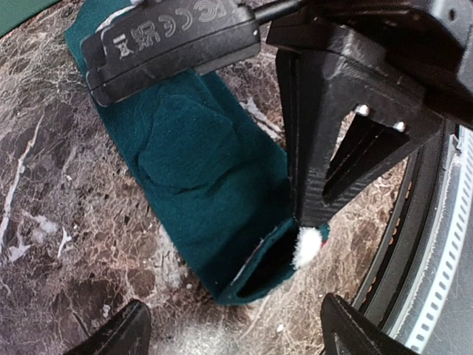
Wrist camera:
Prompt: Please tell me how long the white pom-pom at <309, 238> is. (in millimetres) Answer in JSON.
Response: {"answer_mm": 19}

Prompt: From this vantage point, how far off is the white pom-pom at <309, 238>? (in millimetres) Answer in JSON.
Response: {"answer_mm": 113}

